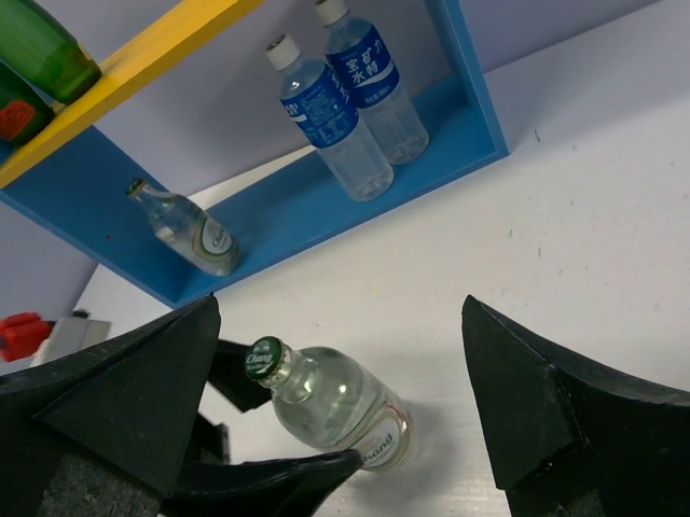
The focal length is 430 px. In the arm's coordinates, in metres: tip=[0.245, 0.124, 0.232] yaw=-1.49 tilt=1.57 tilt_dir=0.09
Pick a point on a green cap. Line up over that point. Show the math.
Green cap: pixel (262, 361)
Where the gripper would land: (511, 462)
Gap right in the picture: about -0.093 m
Gap up in the picture: about 0.029 m
Picture right, in the arm's axes = (cos(yaw), sin(yaw)) = (cos(-1.49), sin(-1.49)) = (0.081, -0.997)
Picture up, in the arm's axes = (-sin(yaw), cos(yaw)) = (0.997, 0.081)
Move = gap right * picture right + gap up * picture up = -0.093 * (0.081, -0.997) + 0.029 * (0.997, 0.081) = (0.021, 0.095) m
Target = tip + move = (0.245, 0.124) + (0.021, 0.095) = (0.266, 0.219) m
Distance to move = sqrt(0.021^2 + 0.095^2) = 0.097 m
Already lined up (within 0.02 m)? 0.097 >= 0.02, so no
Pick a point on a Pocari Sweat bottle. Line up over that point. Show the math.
Pocari Sweat bottle: pixel (317, 102)
Where the gripper would land: (511, 462)
Gap right in the picture: about -0.084 m
Gap up in the picture: about 0.313 m
Picture right, in the arm's axes = (cos(yaw), sin(yaw)) = (cos(-1.49), sin(-1.49)) = (0.081, -0.997)
Picture up, in the arm's axes = (-sin(yaw), cos(yaw)) = (0.997, 0.081)
Move = gap right * picture right + gap up * picture up = -0.084 * (0.081, -0.997) + 0.313 * (0.997, 0.081) = (0.305, 0.109) m
Target = tip + move = (0.245, 0.124) + (0.305, 0.109) = (0.550, 0.233) m
Distance to move = sqrt(0.305^2 + 0.109^2) = 0.324 m
Already lined up (within 0.02 m)? 0.324 >= 0.02, so no
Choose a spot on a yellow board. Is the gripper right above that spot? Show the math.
Yellow board: pixel (192, 22)
Where the gripper would land: (511, 462)
Gap right in the picture: about -0.146 m
Gap up in the picture: about 0.333 m
Picture right, in the arm's axes = (cos(yaw), sin(yaw)) = (cos(-1.49), sin(-1.49)) = (0.081, -0.997)
Picture up, in the arm's axes = (-sin(yaw), cos(yaw)) = (0.997, 0.081)
Move = gap right * picture right + gap up * picture up = -0.146 * (0.081, -0.997) + 0.333 * (0.997, 0.081) = (0.320, 0.173) m
Target = tip + move = (0.245, 0.124) + (0.320, 0.173) = (0.565, 0.297) m
Distance to move = sqrt(0.320^2 + 0.173^2) = 0.364 m
Lined up (within 0.02 m)? 0.364 >= 0.02, so no
